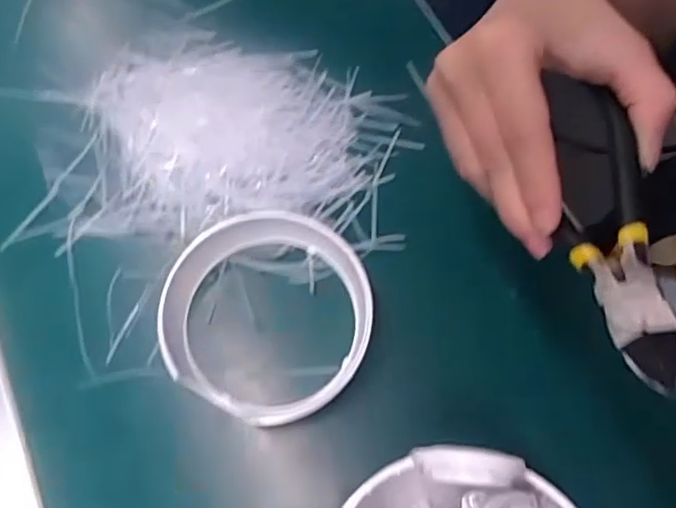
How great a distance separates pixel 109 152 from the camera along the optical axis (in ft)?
1.34

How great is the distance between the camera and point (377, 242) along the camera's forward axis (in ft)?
1.24

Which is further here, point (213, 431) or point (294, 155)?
point (294, 155)

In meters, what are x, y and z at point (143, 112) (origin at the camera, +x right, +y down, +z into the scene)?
(-0.134, -0.097, 0.418)

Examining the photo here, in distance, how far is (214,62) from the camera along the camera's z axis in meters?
0.43

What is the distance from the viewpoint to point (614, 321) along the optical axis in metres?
0.21

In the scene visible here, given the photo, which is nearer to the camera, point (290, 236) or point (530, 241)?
point (530, 241)

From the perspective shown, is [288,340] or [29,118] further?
[29,118]

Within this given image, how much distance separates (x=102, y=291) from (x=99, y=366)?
0.05m

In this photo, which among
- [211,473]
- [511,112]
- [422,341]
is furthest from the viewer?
[422,341]

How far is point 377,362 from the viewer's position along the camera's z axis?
0.39 meters

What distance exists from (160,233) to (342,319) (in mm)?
128

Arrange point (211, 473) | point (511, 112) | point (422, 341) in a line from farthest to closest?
point (422, 341), point (211, 473), point (511, 112)

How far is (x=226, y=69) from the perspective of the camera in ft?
1.41

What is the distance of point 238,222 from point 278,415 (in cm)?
11.3

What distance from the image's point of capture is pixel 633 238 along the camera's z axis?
0.22 meters

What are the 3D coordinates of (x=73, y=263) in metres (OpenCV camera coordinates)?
(-0.169, 0.006, 0.385)

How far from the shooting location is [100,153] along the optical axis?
409 millimetres

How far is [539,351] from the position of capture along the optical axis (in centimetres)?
38.7

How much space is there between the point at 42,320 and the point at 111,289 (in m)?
0.04

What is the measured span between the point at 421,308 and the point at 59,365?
0.22m

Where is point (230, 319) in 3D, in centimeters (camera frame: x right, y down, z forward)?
(-6.6, 4.0, 37.4)

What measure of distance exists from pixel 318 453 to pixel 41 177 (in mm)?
259
